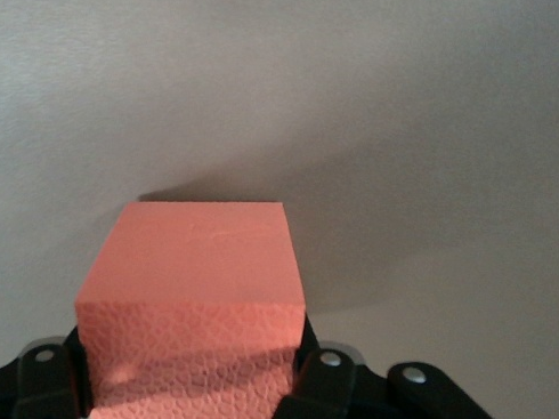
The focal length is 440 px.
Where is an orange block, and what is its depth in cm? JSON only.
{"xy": [189, 304], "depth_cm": 11.3}
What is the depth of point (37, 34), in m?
0.154
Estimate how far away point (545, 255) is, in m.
0.179
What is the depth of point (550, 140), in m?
0.162
